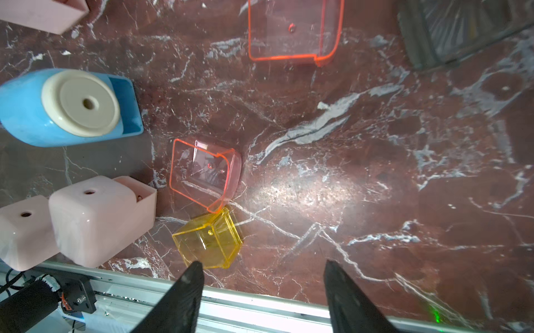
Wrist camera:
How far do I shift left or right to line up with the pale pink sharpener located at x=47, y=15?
212 millimetres to the left, approximately.
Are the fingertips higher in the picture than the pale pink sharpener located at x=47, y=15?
No.
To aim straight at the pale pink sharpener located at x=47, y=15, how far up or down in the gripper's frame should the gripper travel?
Estimate: 127 millimetres up.
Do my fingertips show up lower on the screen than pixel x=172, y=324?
No.
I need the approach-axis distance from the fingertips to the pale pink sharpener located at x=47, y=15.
159 millimetres ahead.
